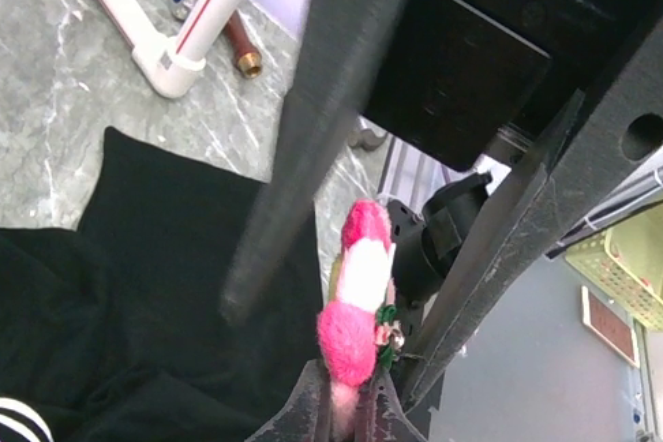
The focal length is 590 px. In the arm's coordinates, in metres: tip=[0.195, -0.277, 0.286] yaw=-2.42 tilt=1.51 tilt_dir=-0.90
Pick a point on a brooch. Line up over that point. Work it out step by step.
Brooch: at (356, 304)
Spot straight below the gripper: (354, 376)
Error right in the image ≈ -0.019 m
Error up in the image ≈ -0.001 m
Image right, in the arm's axes = (cos(yaw), sin(yaw)) = (cos(-2.42), sin(-2.42)) = (-0.751, -0.661)
Image up, in the arm's axes = (-sin(yaw), cos(yaw)) = (0.661, -0.751)
Move = error right · image right + error up · image up = -0.019 · (-0.751, -0.661) + (-0.001) · (0.661, -0.751) = (0.014, 0.013) m
Goal = tip + move = (0.195, -0.277) + (0.014, 0.013) = (0.209, -0.264) m
Length of the move = √(0.014² + 0.013²) = 0.019 m
Lined up to begin with (within 0.02 m)? 0.019 < 0.02, so yes
